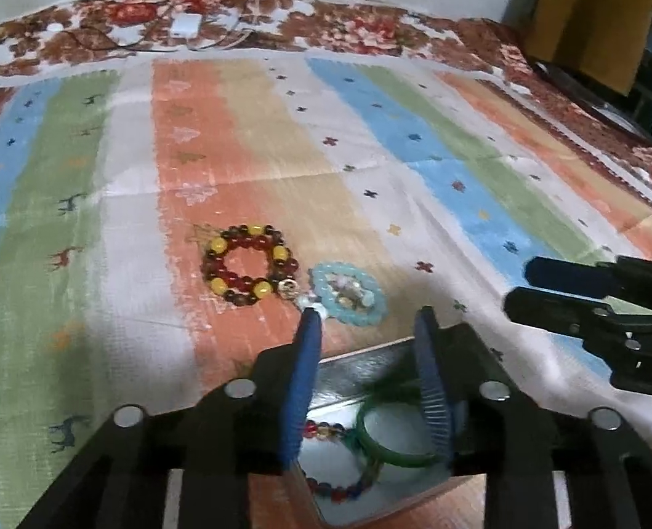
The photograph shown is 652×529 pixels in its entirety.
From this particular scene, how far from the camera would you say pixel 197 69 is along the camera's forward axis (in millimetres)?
589

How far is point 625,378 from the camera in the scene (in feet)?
0.336

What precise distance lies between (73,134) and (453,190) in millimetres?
522

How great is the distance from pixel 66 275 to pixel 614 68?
1.337 meters

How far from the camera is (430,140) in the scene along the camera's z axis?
55.6cm

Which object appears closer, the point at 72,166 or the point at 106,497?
the point at 106,497

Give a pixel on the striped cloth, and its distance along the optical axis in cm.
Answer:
(53, 202), 32.4 cm

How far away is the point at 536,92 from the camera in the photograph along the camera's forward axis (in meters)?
0.943

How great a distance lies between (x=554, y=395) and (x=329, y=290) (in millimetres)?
217

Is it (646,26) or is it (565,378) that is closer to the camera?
(565,378)

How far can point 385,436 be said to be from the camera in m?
0.237

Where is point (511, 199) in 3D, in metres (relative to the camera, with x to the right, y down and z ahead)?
(0.264, -0.090, 0.488)

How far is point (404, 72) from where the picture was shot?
0.782 m

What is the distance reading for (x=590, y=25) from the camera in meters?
0.833

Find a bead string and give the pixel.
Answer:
(327, 462)

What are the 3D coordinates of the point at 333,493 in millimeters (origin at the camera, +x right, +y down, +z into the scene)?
(1, 144, 206)

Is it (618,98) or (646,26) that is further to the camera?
(618,98)

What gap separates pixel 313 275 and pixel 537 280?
0.622 ft

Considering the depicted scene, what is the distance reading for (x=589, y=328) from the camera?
0.426ft
